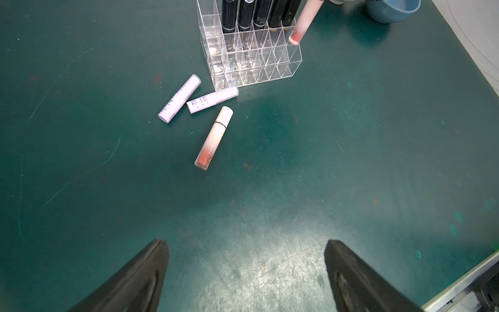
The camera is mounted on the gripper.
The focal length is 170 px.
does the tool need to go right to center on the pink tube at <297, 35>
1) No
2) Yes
2)
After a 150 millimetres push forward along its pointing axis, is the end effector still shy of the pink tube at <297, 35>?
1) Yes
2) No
1)
